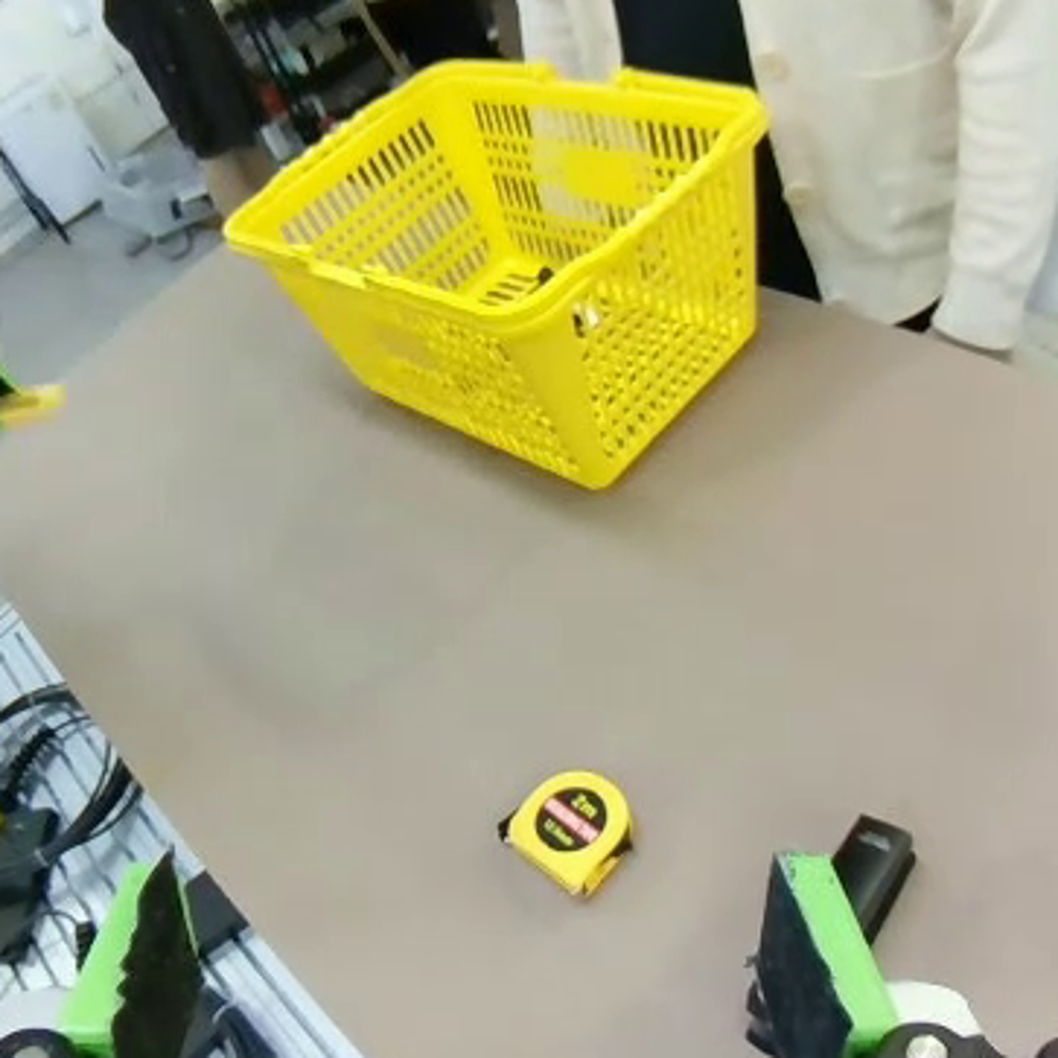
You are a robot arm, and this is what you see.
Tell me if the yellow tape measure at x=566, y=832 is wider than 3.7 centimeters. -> Yes.
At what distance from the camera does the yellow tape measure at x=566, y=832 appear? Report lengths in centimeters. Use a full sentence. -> Relative to the camera, the yellow tape measure at x=566, y=832 sits at a depth of 53.3 centimeters.
